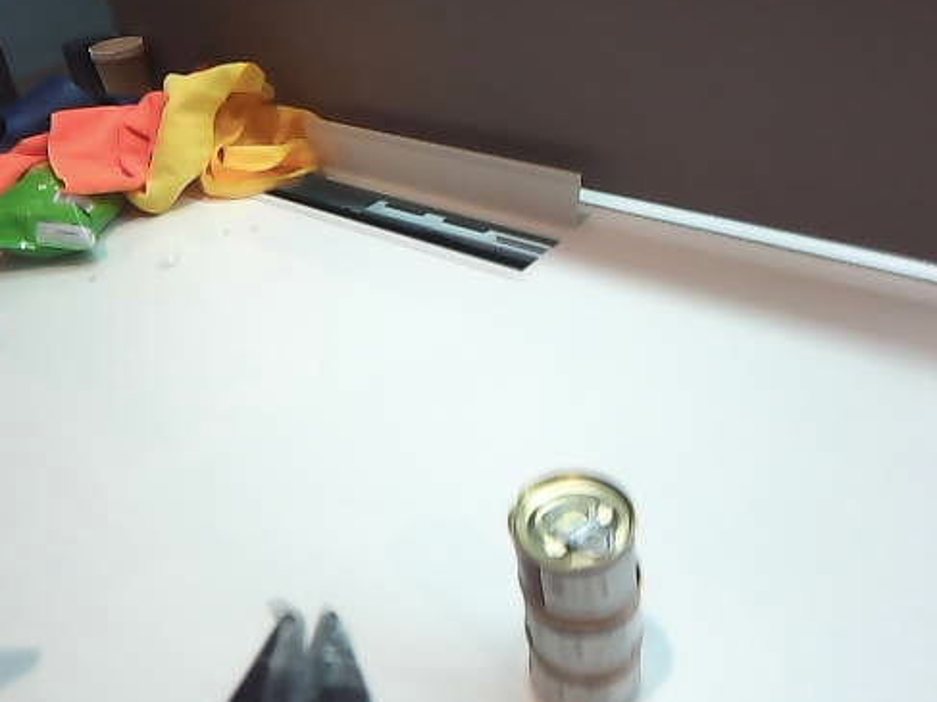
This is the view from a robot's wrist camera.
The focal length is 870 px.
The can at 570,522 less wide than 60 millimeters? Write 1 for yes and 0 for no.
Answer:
1
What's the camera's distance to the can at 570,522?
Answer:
Close to 37.7 centimeters.
